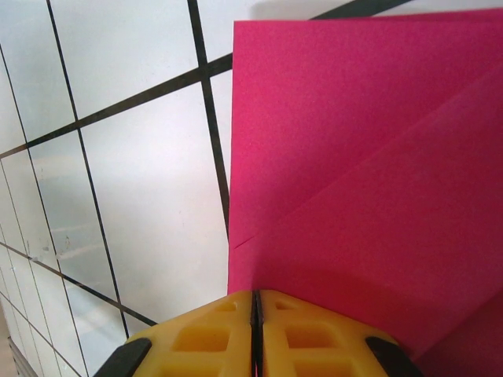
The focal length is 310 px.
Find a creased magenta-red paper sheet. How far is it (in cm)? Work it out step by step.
Pixel: (367, 174)
Endpoints: (365, 19), (365, 322)
Span in the image = 322 − 19 = 303 px
True span ≈ 6.2 cm
Distance = focal length × true span ÷ span in the image = 310 × 6.2 ÷ 303 = 6.3 cm
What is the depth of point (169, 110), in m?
0.103
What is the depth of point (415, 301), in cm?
6.1
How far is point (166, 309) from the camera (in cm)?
13.7
